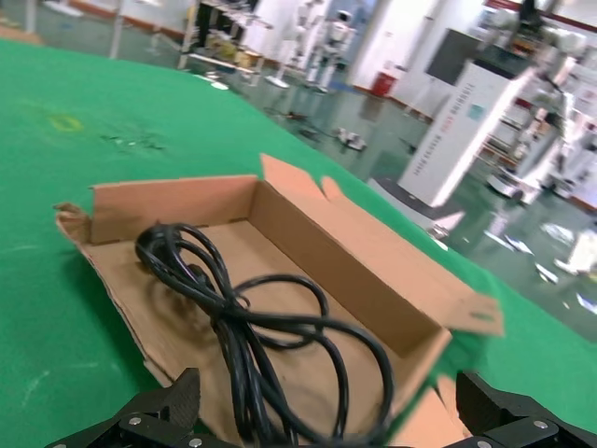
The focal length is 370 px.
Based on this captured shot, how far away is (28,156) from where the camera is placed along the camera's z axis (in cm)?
36.2

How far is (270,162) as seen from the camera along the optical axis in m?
0.450

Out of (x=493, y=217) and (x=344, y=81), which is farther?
(x=344, y=81)

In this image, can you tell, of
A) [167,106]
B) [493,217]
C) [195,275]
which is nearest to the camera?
[195,275]

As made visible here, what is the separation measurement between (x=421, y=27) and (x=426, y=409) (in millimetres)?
7382

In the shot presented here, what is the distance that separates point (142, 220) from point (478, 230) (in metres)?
3.470

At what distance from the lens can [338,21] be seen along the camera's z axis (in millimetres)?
5416

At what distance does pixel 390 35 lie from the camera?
6219mm

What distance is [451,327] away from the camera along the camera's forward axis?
31.1 centimetres

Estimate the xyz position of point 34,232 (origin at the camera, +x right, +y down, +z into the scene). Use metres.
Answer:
(-0.209, 0.005, 0.284)

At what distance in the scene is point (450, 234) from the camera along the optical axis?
9.663ft

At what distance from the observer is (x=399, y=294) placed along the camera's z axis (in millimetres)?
324

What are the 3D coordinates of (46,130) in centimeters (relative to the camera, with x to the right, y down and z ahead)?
(-29.1, -11.0, 41.3)

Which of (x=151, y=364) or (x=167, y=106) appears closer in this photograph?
(x=151, y=364)

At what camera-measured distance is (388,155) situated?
4332mm

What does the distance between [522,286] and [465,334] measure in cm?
267.9

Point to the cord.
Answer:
[232,317]

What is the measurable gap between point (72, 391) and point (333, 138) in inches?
157.05
